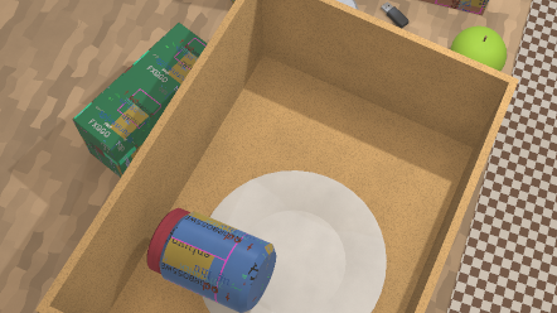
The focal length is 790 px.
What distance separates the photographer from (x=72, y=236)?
2.966 feet

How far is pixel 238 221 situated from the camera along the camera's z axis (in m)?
0.896

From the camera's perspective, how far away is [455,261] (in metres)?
0.889

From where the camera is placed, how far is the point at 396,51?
2.750 feet

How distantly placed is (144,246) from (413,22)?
438 millimetres

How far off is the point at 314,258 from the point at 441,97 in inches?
8.97

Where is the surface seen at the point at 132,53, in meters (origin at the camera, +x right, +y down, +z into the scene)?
(-0.177, -0.127, 0.994)

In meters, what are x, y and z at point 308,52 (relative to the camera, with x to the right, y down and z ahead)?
(0.035, -0.123, 0.932)

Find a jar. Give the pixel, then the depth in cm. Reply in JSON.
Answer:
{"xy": [212, 259], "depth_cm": 79.5}

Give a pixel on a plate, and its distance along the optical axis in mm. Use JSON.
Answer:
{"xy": [310, 264], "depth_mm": 883}

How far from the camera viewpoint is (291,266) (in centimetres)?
88.2

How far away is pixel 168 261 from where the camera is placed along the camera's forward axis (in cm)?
80.9

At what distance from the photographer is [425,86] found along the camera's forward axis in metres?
0.872

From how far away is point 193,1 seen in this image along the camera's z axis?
1.024m
